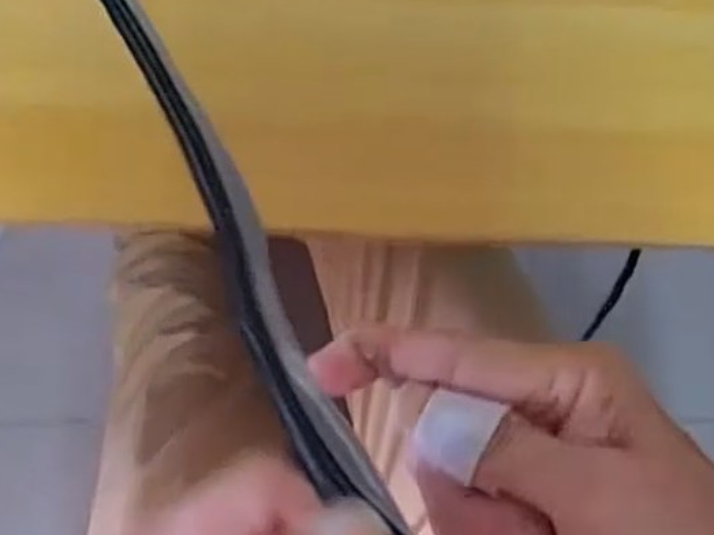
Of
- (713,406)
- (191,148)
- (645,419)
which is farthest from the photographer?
(713,406)

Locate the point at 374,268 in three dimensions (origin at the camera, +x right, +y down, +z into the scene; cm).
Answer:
(1.0, 0.0, 47.2)

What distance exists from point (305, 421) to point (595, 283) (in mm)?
682

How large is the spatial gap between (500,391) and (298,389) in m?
0.06

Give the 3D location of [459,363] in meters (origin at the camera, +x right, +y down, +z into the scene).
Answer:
(0.026, 0.024, 0.223)

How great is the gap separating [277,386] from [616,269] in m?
0.69

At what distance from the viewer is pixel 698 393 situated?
33.05 inches

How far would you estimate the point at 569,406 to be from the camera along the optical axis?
22.2cm

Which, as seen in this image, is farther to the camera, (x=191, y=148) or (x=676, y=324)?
(x=676, y=324)

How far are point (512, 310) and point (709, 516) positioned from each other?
0.27 metres

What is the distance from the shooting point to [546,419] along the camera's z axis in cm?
22.6

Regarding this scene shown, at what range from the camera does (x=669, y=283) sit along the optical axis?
83.9 cm

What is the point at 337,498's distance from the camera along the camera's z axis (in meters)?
0.18

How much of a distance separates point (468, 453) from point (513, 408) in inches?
0.69

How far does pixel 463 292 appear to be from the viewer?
0.46 metres

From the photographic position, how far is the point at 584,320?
828 millimetres

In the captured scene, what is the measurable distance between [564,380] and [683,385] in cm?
67.5

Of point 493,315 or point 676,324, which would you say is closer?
point 493,315

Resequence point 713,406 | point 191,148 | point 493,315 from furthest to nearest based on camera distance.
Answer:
point 713,406, point 493,315, point 191,148

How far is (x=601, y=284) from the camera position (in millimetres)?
821

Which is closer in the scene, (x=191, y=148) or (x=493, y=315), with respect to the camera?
(x=191, y=148)

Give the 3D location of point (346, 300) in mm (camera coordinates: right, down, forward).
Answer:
(-6, 19, 489)

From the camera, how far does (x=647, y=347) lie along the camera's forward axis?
847 millimetres
